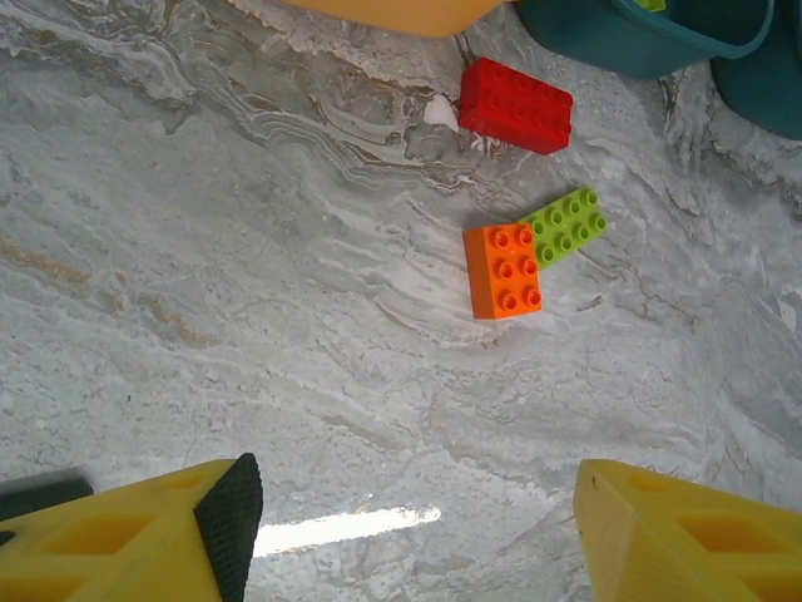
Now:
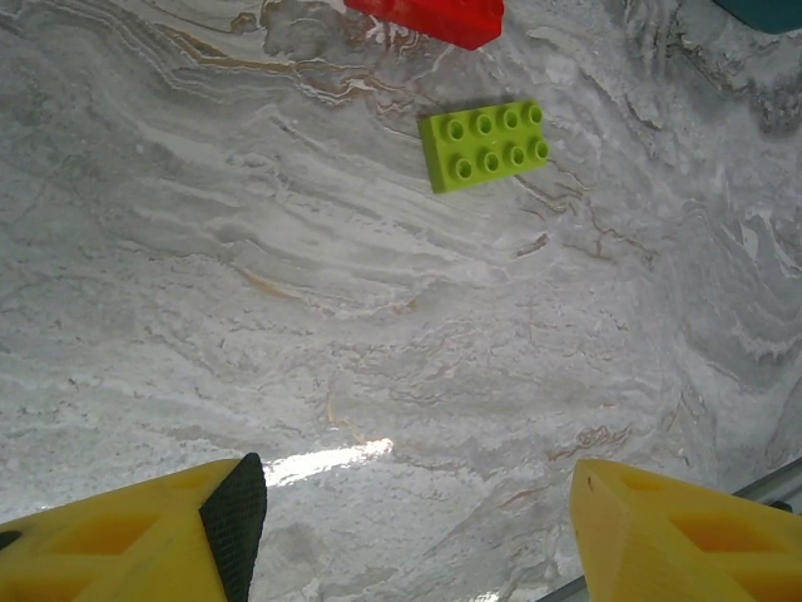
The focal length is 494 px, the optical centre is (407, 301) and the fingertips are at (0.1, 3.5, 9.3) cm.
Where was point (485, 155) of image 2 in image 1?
[561, 237]
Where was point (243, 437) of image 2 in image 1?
[370, 428]
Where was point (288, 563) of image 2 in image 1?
[393, 537]
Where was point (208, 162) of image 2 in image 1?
[364, 229]
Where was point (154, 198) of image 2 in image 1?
[329, 251]
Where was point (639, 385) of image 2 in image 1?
[684, 433]
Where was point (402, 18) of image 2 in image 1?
[496, 133]
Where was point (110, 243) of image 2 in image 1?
[301, 280]
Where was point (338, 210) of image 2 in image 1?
[446, 267]
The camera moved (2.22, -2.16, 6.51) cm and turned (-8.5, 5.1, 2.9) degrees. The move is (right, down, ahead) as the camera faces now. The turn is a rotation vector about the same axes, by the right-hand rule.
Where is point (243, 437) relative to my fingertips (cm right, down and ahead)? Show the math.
Same point in image 1: (370, 428)
Lens distortion: small
With the camera's turn undone = (370, 428) rotated by (8.5, -5.1, -2.9) degrees = (331, 356)
Parallax in x = 331 - 243 = 88 px
Pixels from centre = 331 - 407 = -76 px
Depth = (focal length · move right - pixels from centre · move ahead) / parallax = (494 · 2.22 - (-76) · 6.51) / 88 = (1096.68 - (-494.76)) / 88 = 1591.44 / 88 = 18.1 cm
Right of the camera = (x - centre x) · depth / focal length = (243 - 407) · 18.1 / 494 = -6.0 cm
Down from the camera = (y - centre y) · depth / focal length = (437 - 301) · 18.1 / 494 = 5.0 cm
From the fingertips = (right, down, depth) - fingertips = (-6.0, 5.0, 18.1) - (0.1, 3.5, 9.3) = (-6.1, 1.5, 8.8) cm
Between the fingers? no
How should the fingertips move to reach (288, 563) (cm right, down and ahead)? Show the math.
Same point in image 1: (393, 537)
Lens distortion: small
With the camera's turn undone = (393, 537) rotated by (8.5, -5.1, -2.9) degrees = (360, 455)
Parallax in y = 455 - 563 = -108 px
Pixels from centre = 455 - 301 = 154 px
Depth = (focal length · move down - pixels from centre · move ahead) / parallax = (494 · (-2.16) - 154 · 6.51) / (-108) = (-1067.04 - 1002.54) / (-108) = -2069.58 / (-108) = 19.2 cm
Right of the camera = (x - centre x) · depth / focal length = (288 - 407) · 19.2 / 494 = -4.6 cm
Down from the camera = (y - centre y) · depth / focal length = (563 - 301) · 19.2 / 494 = 10.2 cm
From the fingertips = (right, down, depth) - fingertips = (-4.6, 10.2, 19.2) - (0.1, 3.5, 9.3) = (-4.7, 6.7, 9.9) cm
Between the fingers? no
